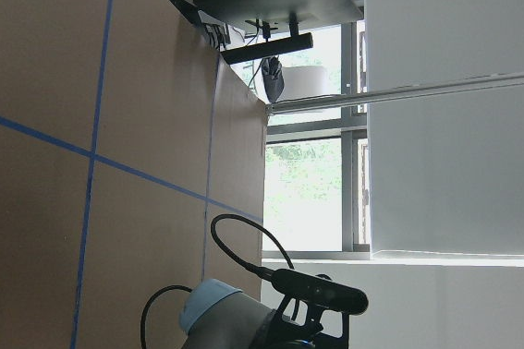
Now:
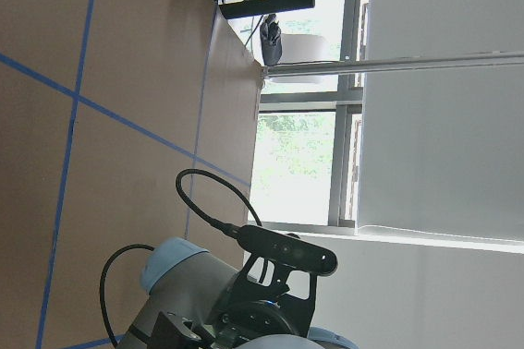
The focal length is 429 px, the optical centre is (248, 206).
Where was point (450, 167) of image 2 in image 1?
[460, 185]
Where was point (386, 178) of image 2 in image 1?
[397, 200]
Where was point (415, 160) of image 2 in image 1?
[424, 180]
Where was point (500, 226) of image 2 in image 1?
[517, 241]
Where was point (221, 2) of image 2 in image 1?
[223, 48]
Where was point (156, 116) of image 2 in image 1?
[168, 165]
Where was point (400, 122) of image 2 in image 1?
[406, 144]
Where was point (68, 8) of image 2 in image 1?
[81, 75]
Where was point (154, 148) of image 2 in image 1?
[168, 195]
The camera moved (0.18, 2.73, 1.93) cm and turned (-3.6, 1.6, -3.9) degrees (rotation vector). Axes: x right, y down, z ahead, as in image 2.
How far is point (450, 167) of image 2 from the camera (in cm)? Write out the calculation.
Match in image 1: (460, 185)
Lens distortion: small
Corrected for the turn = (460, 185) rotated by (3.6, -1.6, 3.9) degrees = (448, 172)
Parallax in y = 172 - 167 = 5 px, too small to triangulate
Estimated depth ≈ 213.7 cm
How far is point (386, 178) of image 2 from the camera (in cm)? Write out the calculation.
Match in image 1: (397, 200)
Lens distortion: small
Corrected for the turn = (397, 200) rotated by (3.6, -1.6, 3.9) degrees = (385, 183)
Parallax in y = 183 - 178 = 5 px, too small to triangulate
Estimated depth ≈ 225.6 cm
